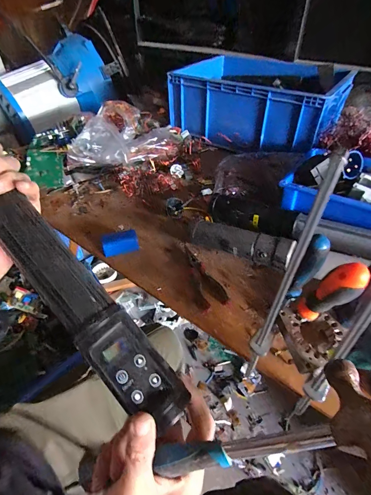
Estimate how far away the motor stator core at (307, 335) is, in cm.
34.3
